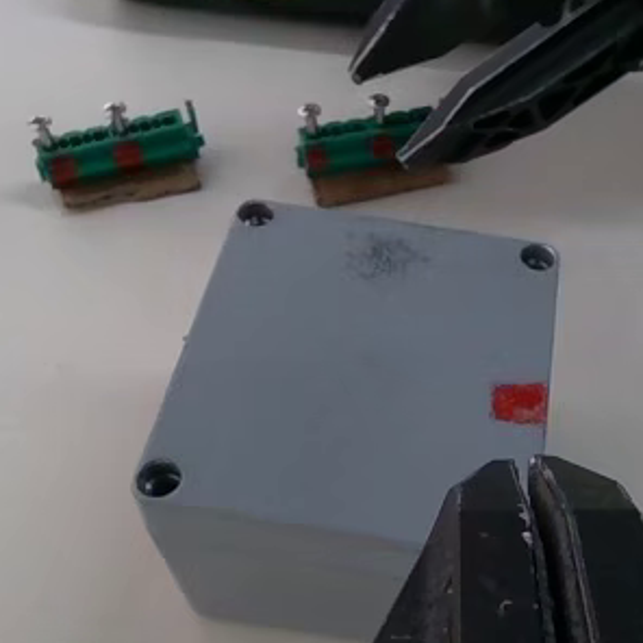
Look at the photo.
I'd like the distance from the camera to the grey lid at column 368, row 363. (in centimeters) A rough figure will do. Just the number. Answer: 16
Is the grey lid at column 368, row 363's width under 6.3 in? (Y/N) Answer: Y.
